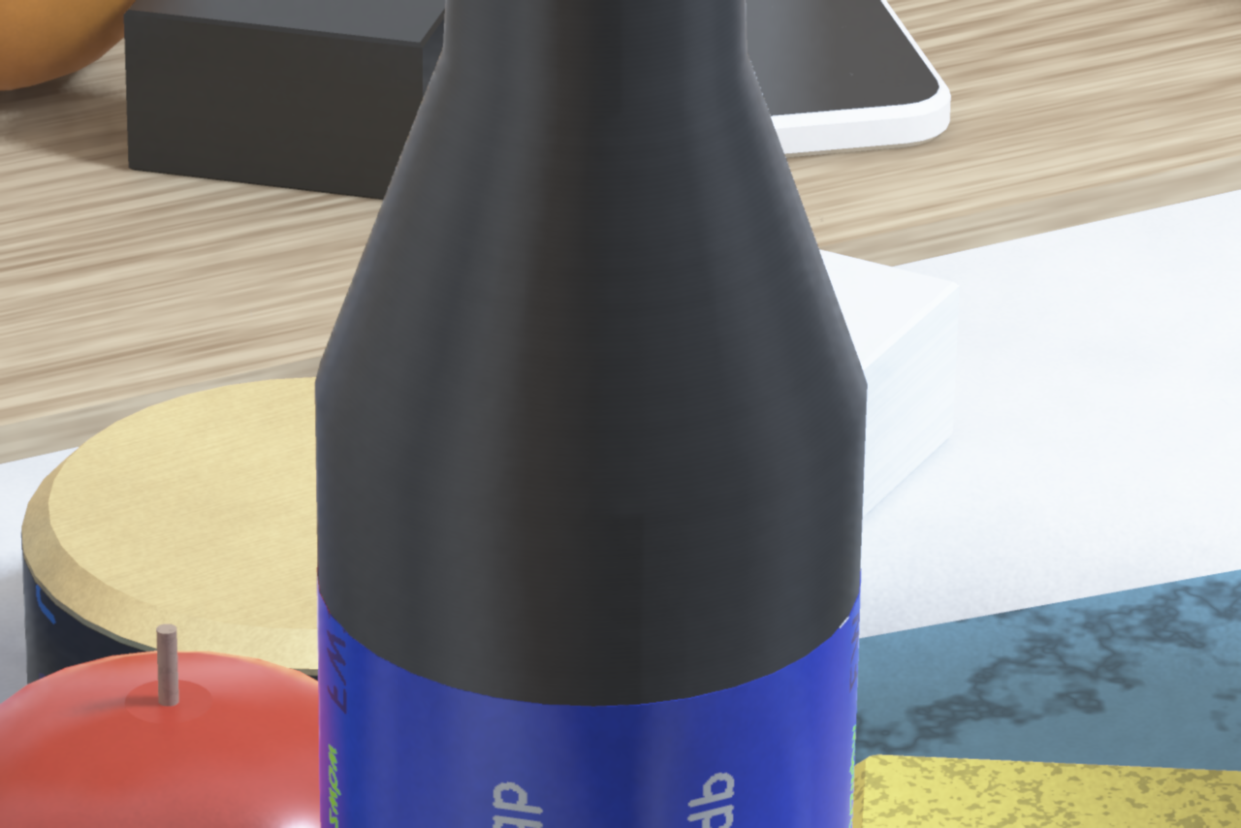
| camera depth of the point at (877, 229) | 36.9 inches. |
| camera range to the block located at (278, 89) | 37.0 inches. |
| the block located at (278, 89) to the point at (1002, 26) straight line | 6.0 inches. |
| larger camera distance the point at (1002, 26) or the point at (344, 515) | The point at (1002, 26). |
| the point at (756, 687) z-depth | 22.9 inches. |
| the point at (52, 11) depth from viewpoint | 37.5 inches. |
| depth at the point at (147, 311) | 35.6 inches. |
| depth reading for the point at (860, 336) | 33.5 inches. |
